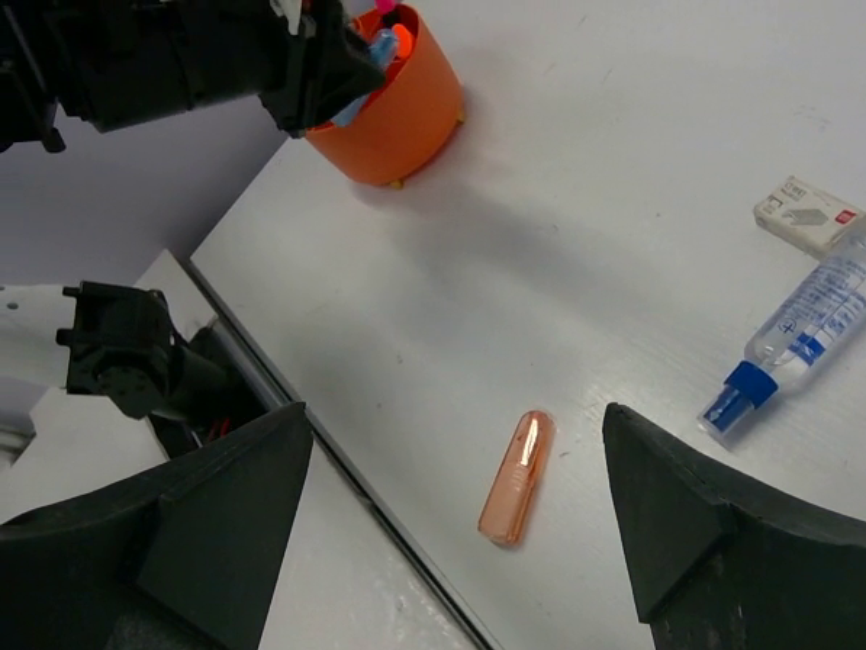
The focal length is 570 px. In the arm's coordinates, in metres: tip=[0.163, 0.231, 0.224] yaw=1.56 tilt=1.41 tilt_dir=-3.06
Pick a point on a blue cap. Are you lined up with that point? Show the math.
Blue cap: pixel (749, 385)
Going straight down, the gripper lands at: (657, 544)
Error right in the image ≈ 0.063 m
Error up in the image ≈ 0.072 m
Image right, in the arm's axes = (cos(yaw), sin(yaw)) = (cos(1.56), sin(1.56)) = (0.011, 1.000)
Image up, in the arm's axes = (-sin(yaw), cos(yaw)) = (-1.000, 0.011)
Move = error right × image right + error up × image up = 0.063 × (0.011, 1.000) + 0.072 × (-1.000, 0.011) = (-0.071, 0.064) m
Target = tip + move = (0.163, 0.231) + (-0.071, 0.064) = (0.092, 0.295) m
Length of the move = √((-0.071)² + 0.064²) = 0.096 m
Lined up (within 0.02 m)? 0.096 ≥ 0.02, so no
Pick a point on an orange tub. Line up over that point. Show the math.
Orange tub: pixel (408, 119)
Going straight down, the gripper lands at: (657, 544)
Error right in the image ≈ -0.139 m
Error up in the image ≈ 0.344 m
Image right, in the arm's axes = (cos(yaw), sin(yaw)) = (cos(1.56), sin(1.56)) = (0.011, 1.000)
Image up, in the arm's axes = (-sin(yaw), cos(yaw)) = (-1.000, 0.011)
Move = error right × image right + error up × image up = -0.139 × (0.011, 1.000) + 0.344 × (-1.000, 0.011) = (-0.346, -0.135) m
Target = tip + move = (0.163, 0.231) + (-0.346, -0.135) = (-0.183, 0.096) m
Length of the move = √((-0.346)² + (-0.135)²) = 0.371 m
Lined up already (within 0.02 m)? 0.371 ≥ 0.02, so no
